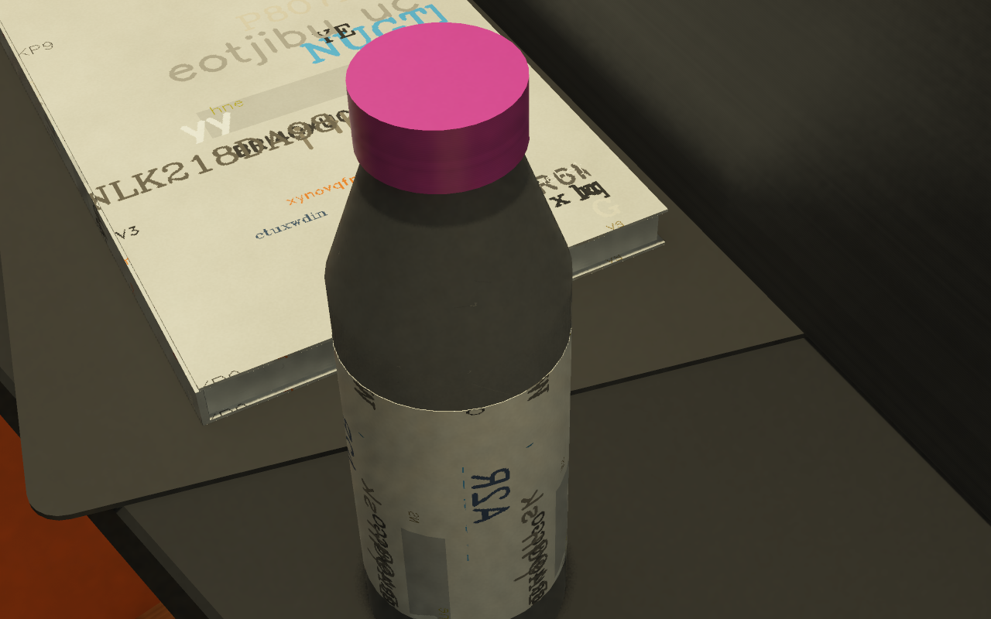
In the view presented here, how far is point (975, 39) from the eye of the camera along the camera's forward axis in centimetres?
29.5

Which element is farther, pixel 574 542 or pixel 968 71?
pixel 574 542

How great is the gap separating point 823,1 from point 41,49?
0.846 feet

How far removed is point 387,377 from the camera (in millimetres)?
264

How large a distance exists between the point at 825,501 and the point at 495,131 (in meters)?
0.16

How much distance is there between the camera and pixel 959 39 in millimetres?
299

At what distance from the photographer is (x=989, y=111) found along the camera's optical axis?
0.30 meters

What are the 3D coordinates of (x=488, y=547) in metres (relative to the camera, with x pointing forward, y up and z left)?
(0.296, -0.047, 0.001)

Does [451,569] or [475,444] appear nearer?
[475,444]

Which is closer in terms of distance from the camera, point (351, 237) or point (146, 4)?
point (351, 237)

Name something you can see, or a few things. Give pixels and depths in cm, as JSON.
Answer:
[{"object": "bottle", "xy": [452, 333], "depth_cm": 25.5}]

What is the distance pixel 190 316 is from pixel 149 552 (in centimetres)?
6.4

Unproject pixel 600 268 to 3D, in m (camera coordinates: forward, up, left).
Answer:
(0.412, 0.011, -0.029)

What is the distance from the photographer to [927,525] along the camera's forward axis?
1.150ft

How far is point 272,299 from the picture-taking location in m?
0.39

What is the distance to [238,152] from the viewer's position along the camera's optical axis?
0.43 meters

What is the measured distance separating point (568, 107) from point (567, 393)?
0.17 metres

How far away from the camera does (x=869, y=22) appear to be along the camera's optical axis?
32.3cm
